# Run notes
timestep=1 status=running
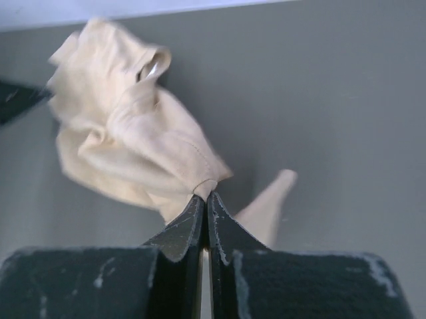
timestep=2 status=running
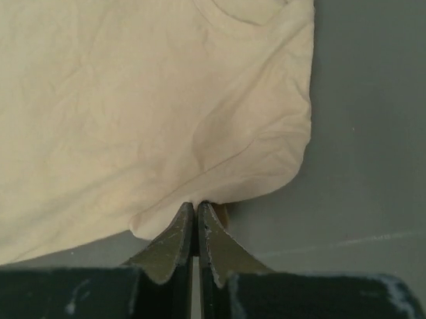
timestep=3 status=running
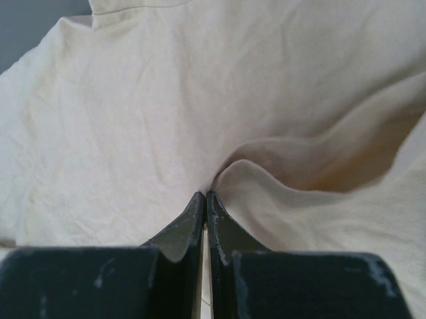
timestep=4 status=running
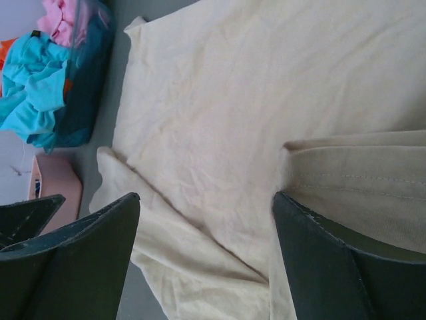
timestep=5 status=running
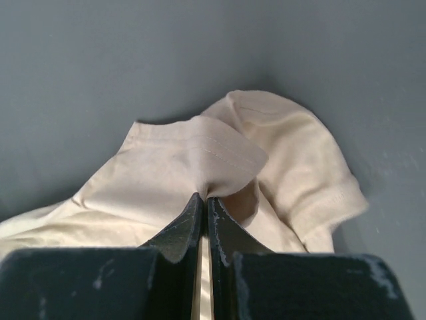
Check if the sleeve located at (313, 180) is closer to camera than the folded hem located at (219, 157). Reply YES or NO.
NO.

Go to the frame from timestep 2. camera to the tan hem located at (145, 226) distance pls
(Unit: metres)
0.291

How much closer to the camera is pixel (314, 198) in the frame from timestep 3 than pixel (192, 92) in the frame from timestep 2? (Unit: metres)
0.164

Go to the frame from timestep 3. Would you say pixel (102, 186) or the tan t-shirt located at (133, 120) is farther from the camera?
pixel (102, 186)

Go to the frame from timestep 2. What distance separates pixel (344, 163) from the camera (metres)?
0.279

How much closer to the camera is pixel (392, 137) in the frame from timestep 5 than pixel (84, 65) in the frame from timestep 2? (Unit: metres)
0.184

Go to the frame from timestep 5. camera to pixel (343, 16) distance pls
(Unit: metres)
0.168

